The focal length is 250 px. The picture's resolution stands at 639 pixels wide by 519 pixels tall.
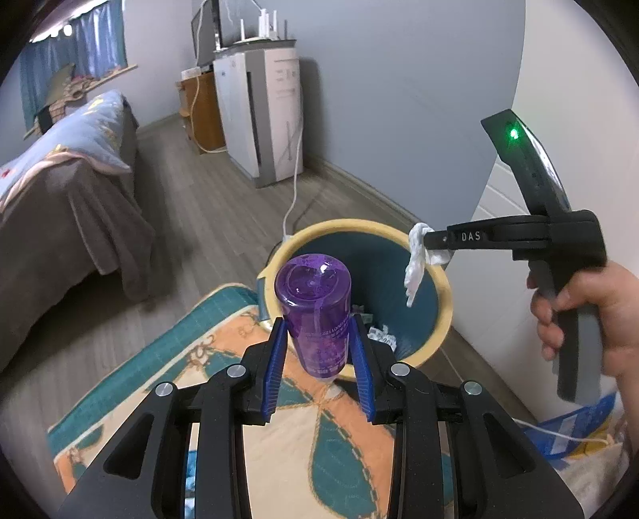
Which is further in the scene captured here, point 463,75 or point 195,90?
point 195,90

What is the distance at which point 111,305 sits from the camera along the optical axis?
0.576 metres

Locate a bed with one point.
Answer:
(68, 192)

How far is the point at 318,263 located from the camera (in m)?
0.116

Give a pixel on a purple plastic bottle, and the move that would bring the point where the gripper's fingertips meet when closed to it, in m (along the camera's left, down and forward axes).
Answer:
[316,308], offset (0.001, -0.017, -0.032)

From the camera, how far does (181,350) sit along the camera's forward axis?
0.273 metres

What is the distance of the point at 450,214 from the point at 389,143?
0.905 ft

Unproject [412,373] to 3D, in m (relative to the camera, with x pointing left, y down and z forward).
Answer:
(-0.032, 0.038, 0.074)

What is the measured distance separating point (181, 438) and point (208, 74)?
1.512m

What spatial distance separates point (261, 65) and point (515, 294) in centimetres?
95.6

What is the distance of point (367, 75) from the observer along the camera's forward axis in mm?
567

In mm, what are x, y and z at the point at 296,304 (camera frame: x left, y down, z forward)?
(10, 17, 101)

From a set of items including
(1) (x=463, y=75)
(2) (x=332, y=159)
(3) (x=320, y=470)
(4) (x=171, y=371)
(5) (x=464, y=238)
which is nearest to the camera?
(5) (x=464, y=238)

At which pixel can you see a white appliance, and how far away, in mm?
(264, 116), 760 mm

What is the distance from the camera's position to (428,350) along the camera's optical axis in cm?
25.6

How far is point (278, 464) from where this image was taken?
0.644 feet

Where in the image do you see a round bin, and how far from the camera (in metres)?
[439,280], 0.328 metres

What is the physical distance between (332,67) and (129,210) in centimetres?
81.3

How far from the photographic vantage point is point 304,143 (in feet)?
3.339

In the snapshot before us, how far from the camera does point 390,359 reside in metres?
0.088

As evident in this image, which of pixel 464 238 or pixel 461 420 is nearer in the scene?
pixel 461 420

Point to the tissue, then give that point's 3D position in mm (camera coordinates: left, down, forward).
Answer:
(415,264), at (-96, 0, 234)
